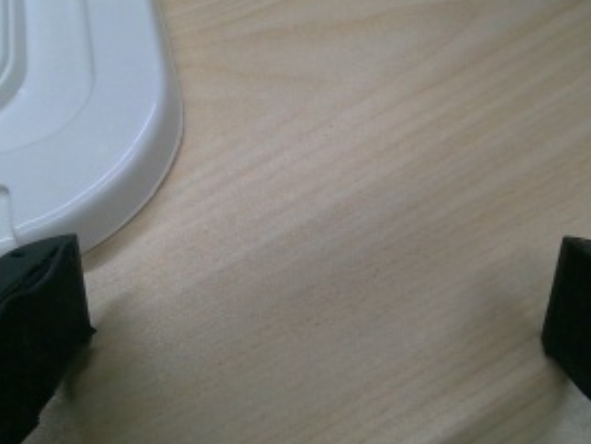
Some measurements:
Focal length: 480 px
range to point (332, 139): 4.8 in.
more distant: point (589, 1) or point (280, 170): Point (589, 1).
which farther point (238, 115) or point (378, 339): Point (238, 115).
point (554, 159) observed depth: 4.8 in.
